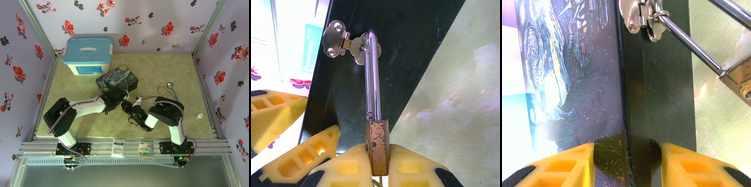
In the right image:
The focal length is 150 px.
Q: What is the distance between the camera and the spot at (734,144) in centimetres? Just the number.
A: 11.3
Q: What is the distance between the camera and the spot at (606,141) in centimetres? Just the number.
A: 8.2
Q: What is the distance between the camera and the hasp at (642,17) in centimetres? Just the number.
A: 7.3
Q: What is the distance between the camera and the spot at (665,139) in centimetres? Just the number.
A: 9.7
Q: What is the distance between the camera and the spot at (628,151) in centimetres? Just the number.
A: 7.3
Q: What is the distance between the camera and the spot at (626,59) in centimetres? Just the number.
A: 6.9
Q: Say the depth of the spot at (694,48). [centimetres] Just the number.
A: 8.0
